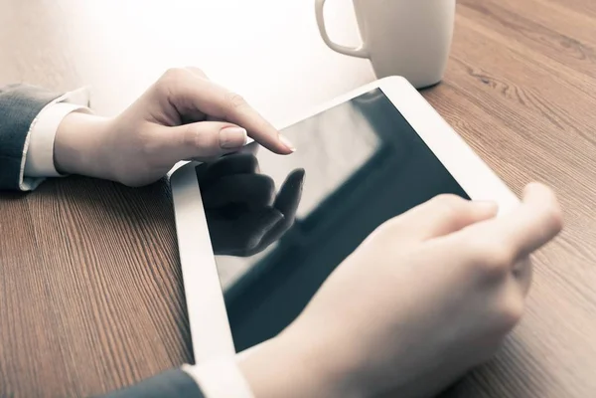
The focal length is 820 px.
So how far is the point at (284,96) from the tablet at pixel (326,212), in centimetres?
Somewhere around 16.8 cm.

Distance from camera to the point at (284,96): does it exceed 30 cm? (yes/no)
yes

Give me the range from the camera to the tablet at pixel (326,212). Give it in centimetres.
Its depth is about 48.8 cm.

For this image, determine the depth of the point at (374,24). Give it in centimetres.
It's roughly 58.0 cm from the lens.

